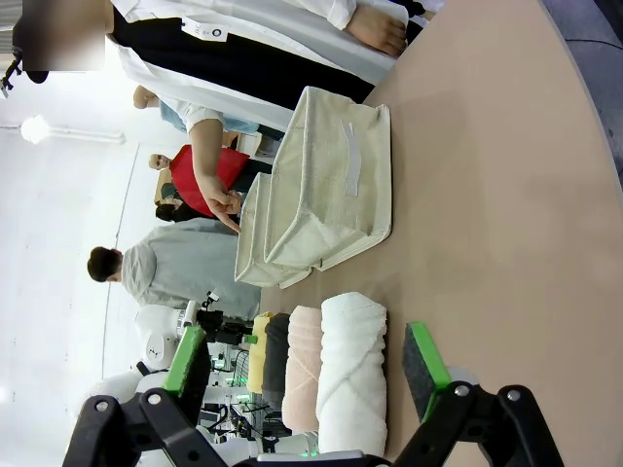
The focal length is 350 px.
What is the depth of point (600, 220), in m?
0.19
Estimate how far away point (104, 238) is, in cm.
412.3
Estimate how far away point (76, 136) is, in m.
4.16
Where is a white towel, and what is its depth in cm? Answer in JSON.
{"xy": [351, 406], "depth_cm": 37.8}
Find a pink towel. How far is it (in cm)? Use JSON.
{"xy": [297, 409], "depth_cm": 54.7}
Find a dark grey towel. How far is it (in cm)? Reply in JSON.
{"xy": [274, 386], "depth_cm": 71.5}
